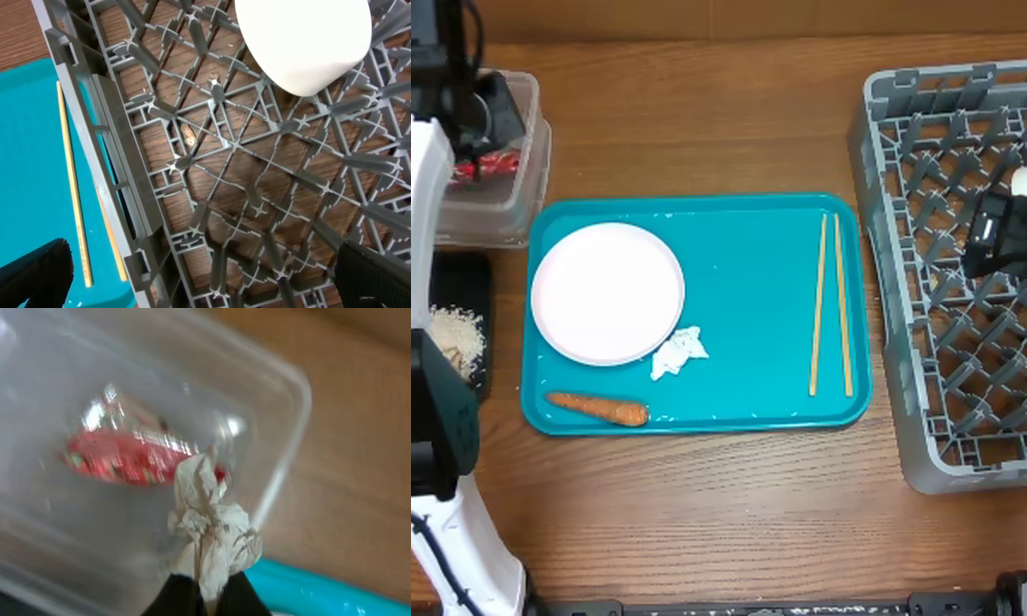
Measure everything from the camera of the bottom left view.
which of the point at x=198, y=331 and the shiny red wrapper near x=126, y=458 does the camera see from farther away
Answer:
That would be the point at x=198, y=331.
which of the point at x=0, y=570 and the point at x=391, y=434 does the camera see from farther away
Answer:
That would be the point at x=391, y=434.
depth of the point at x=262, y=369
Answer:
Estimated at 27.8 cm.
